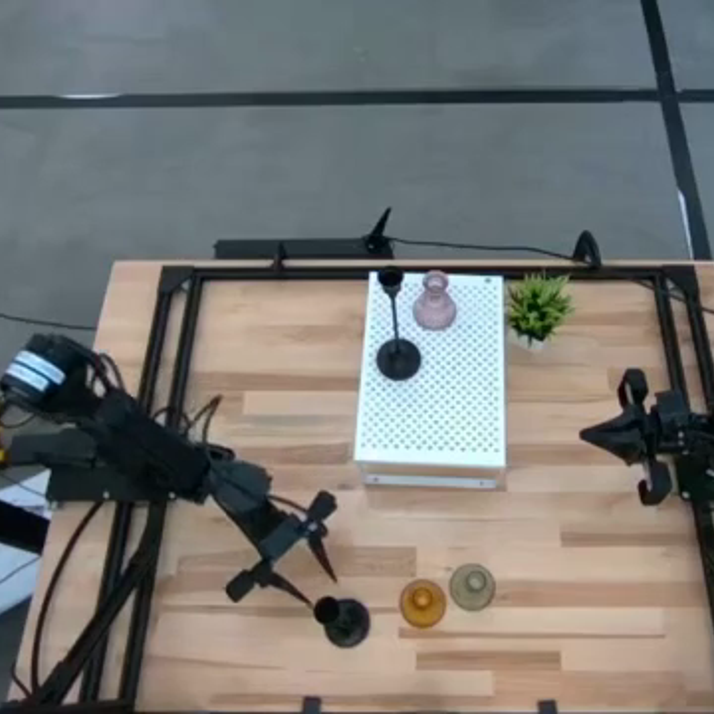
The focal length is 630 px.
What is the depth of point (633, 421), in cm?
86.7
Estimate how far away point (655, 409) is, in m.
0.865
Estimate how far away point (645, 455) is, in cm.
85.0
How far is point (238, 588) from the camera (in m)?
0.812
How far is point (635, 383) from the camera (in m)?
0.890
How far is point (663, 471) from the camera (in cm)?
81.2
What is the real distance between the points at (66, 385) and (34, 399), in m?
0.045
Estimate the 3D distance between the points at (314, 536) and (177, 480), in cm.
19.3
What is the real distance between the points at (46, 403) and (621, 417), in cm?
72.1
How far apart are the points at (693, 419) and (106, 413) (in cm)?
74.4
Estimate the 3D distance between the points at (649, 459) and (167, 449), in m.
0.633
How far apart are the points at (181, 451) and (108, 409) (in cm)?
13.2
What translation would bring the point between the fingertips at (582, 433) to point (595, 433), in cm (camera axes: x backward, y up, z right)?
0.9, 0.1, 1.7
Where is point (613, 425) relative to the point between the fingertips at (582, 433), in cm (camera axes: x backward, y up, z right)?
0.7, 1.2, 4.2
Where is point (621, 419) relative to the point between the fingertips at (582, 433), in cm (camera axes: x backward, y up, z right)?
0.5, 2.0, 5.4
